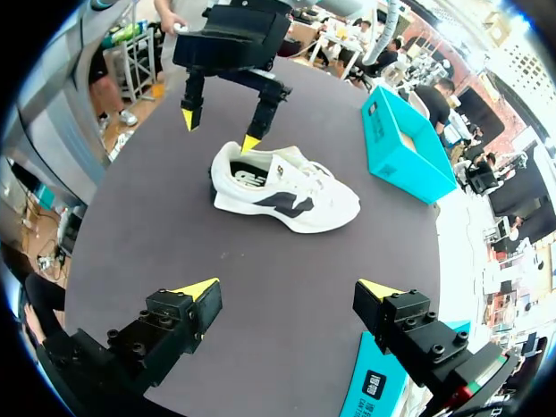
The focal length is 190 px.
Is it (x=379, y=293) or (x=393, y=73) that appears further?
(x=393, y=73)

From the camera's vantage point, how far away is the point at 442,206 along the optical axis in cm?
118.2

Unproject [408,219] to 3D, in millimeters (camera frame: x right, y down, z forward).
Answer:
(377, 29, 454)

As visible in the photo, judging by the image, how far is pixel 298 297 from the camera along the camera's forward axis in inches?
12.05

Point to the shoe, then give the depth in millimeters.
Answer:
[285,195], 288 millimeters

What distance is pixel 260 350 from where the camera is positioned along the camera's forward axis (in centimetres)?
25.2

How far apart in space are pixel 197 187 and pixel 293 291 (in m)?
0.27

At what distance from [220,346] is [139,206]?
29.6cm

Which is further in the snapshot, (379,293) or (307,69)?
(307,69)

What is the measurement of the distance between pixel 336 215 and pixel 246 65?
0.28 metres

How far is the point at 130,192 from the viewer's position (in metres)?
0.30

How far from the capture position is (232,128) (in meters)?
0.43

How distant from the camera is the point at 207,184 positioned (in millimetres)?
353

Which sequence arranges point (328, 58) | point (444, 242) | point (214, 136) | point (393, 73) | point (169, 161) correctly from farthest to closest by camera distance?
point (393, 73), point (328, 58), point (444, 242), point (214, 136), point (169, 161)

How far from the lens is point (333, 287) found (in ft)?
1.08

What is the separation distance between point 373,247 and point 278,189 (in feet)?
0.88

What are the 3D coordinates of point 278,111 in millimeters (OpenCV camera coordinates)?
(-2, -281, 493)

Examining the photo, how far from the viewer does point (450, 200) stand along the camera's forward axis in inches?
43.92
